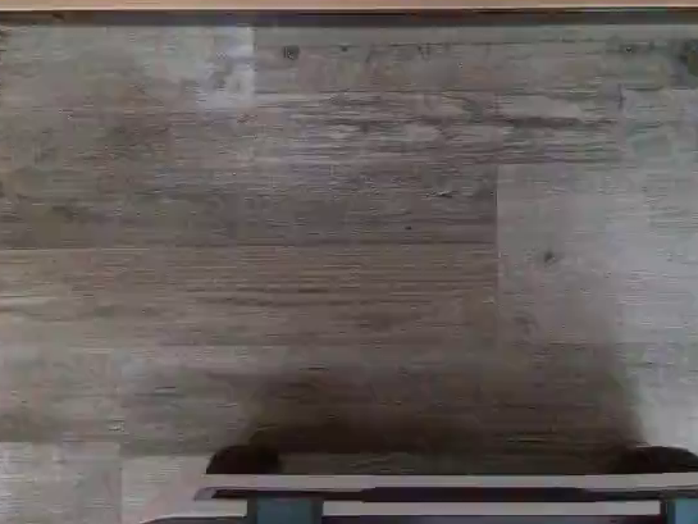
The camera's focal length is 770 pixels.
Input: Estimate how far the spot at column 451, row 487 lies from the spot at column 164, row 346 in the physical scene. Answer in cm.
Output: approx. 38.7 centimeters
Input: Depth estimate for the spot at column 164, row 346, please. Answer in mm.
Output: approx. 805 millimeters
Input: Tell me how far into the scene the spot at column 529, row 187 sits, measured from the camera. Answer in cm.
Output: approx. 78.5 centimeters
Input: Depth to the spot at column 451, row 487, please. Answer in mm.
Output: approx. 527 millimeters
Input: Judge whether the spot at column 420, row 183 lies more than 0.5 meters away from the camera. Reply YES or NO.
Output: YES
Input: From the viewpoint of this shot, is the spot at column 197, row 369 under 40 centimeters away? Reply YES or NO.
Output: NO
